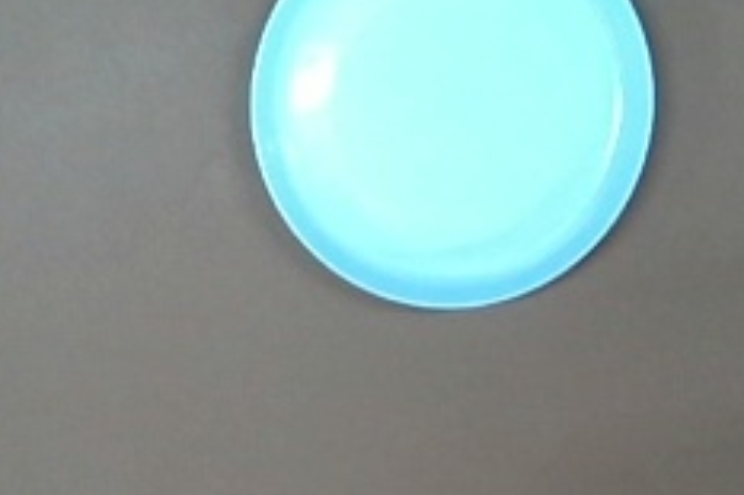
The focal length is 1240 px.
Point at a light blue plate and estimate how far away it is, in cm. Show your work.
Position in the image: (451, 81)
Edges: (271, 193), (634, 11)
Size in pixels = sqrt((634 - 271)**2 + (193 - 11)**2) = 406 px
Real size ~ 18.6 cm
Distance = focal length * real size / size in pixels = 1240 * 18.6 / 406 = 56.8 cm
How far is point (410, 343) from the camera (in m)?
0.614
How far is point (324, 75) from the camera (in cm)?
58.2
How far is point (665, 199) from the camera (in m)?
0.589
